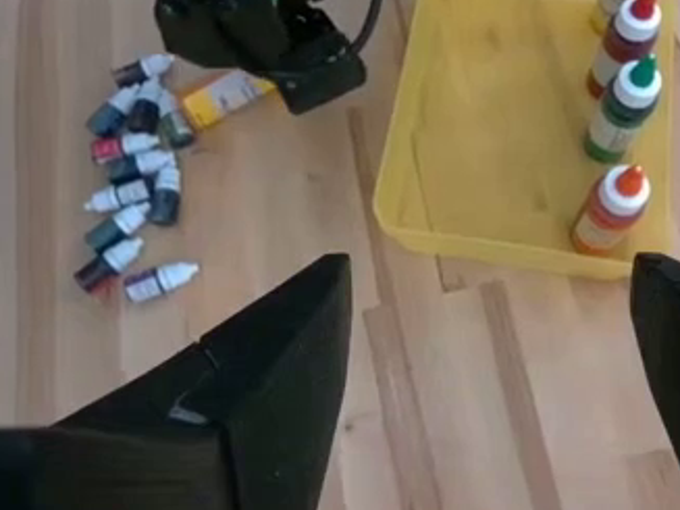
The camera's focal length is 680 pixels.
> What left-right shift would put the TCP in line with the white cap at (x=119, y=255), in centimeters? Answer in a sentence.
The left/right gap between the gripper fingers and the white cap at (x=119, y=255) measures 23.3 cm to the left.
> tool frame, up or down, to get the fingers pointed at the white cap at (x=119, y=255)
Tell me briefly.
Shift down.
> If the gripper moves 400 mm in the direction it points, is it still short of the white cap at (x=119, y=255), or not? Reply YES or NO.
NO
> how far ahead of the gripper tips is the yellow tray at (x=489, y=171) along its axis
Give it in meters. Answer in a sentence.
Along the gripper's pointing direction, the yellow tray at (x=489, y=171) lies ahead of the fingertips by 0.377 m.
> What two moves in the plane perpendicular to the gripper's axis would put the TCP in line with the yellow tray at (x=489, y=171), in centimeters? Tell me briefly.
Go 2.5 cm to the right and 12.1 cm down.
